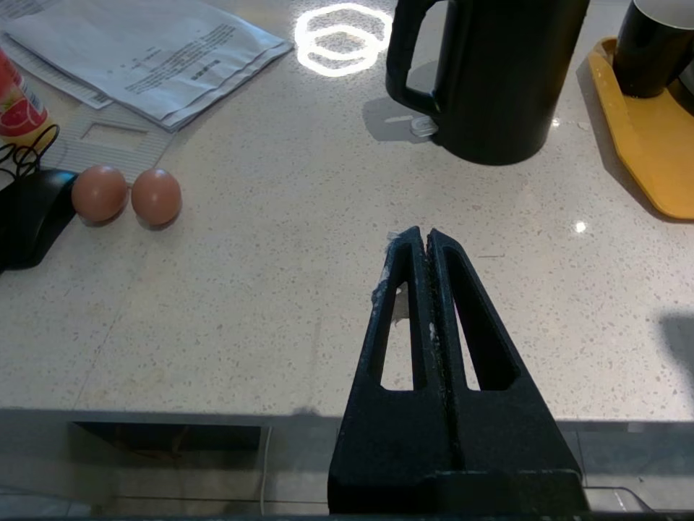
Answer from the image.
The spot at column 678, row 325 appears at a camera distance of 39.0 cm.
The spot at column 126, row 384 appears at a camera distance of 39.7 cm.
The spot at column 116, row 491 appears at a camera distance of 117.5 cm.
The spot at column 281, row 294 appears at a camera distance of 43.4 cm.
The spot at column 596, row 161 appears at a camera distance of 50.3 cm.
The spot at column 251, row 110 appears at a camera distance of 57.7 cm.
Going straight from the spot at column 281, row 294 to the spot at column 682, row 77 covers 54.8 cm.
